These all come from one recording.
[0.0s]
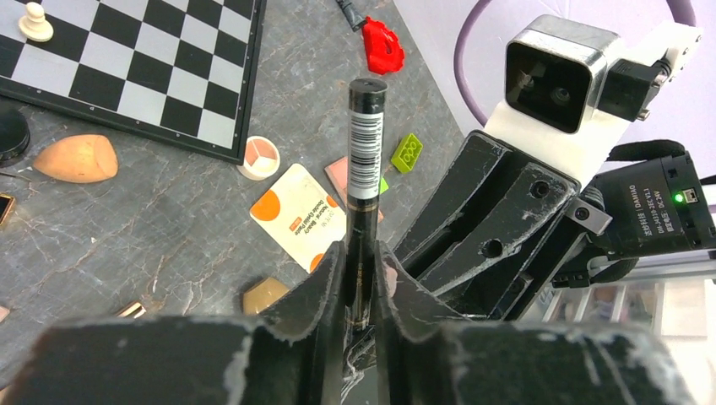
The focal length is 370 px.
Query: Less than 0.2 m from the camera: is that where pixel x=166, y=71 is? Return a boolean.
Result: false
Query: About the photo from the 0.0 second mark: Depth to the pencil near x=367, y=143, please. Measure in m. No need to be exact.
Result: ~0.10 m
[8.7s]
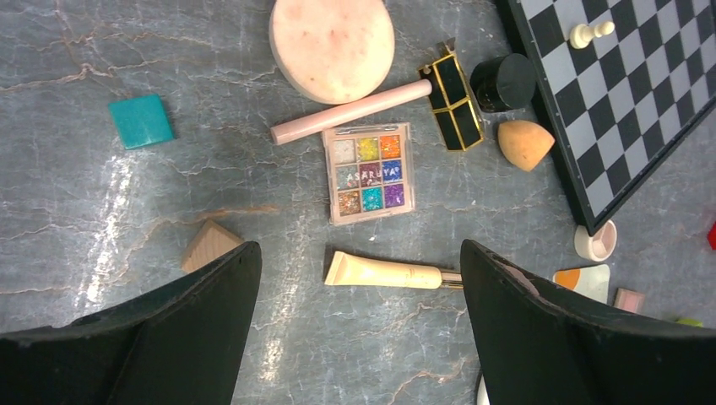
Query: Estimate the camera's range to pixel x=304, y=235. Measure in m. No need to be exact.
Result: ~0.27 m
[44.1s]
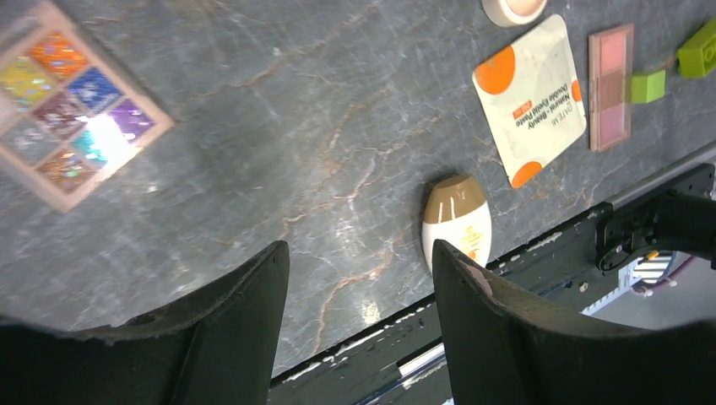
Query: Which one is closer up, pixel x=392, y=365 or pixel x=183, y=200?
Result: pixel x=183, y=200
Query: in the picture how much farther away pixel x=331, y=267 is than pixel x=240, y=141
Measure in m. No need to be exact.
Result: ~0.05 m
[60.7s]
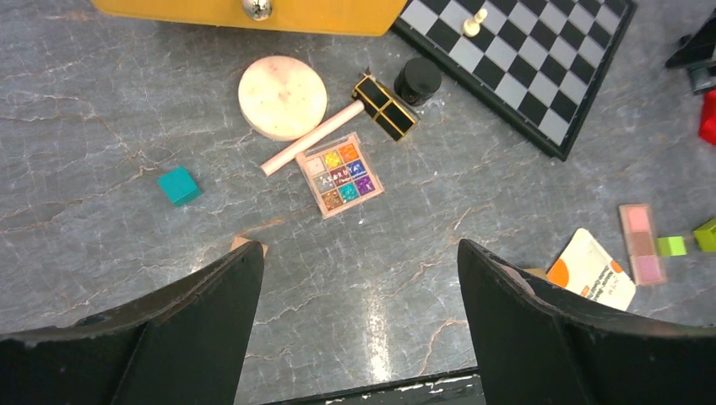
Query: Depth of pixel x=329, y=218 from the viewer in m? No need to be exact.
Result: ~0.37 m
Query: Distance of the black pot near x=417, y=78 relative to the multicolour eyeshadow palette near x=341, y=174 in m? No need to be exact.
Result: ~0.14 m
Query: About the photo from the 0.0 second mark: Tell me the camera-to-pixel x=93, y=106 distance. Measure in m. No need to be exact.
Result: ~0.32 m
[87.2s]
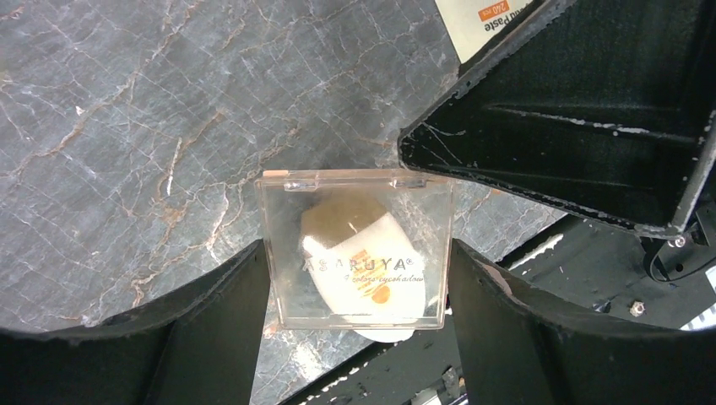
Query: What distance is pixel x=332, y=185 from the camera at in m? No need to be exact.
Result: ~0.13 m
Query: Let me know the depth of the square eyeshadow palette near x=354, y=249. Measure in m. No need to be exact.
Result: ~0.14 m
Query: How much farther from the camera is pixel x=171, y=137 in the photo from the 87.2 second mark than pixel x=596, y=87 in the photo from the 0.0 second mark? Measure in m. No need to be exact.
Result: 0.06 m
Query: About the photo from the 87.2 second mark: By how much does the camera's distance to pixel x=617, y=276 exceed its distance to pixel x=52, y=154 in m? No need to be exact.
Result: ~0.05 m
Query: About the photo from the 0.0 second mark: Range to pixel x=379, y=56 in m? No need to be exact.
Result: ~0.62 m
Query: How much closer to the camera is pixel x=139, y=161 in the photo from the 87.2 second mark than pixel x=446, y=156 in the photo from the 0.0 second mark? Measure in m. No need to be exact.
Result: 0.49 m
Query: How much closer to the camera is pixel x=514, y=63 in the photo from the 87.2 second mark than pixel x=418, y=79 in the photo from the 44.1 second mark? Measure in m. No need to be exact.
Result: 0.16 m
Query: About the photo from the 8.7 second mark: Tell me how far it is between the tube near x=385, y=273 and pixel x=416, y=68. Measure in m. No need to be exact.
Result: ~0.16 m
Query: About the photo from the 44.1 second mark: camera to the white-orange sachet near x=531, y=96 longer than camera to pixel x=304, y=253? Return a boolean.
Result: true
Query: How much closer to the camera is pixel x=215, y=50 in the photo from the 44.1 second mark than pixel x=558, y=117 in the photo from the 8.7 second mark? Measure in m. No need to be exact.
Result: 0.14 m
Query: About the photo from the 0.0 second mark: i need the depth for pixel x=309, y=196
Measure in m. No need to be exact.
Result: ~0.47 m
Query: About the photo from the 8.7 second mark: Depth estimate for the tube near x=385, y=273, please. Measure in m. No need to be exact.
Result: ~0.28 m
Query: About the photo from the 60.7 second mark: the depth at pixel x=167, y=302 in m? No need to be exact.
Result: ~0.08 m
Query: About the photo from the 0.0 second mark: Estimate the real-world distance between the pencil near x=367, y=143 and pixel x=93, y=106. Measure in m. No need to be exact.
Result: ~0.33 m
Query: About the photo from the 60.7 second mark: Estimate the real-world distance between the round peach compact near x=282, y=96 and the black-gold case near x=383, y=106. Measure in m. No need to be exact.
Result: ~0.11 m
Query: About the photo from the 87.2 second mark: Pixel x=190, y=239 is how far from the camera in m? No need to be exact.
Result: ~0.22 m
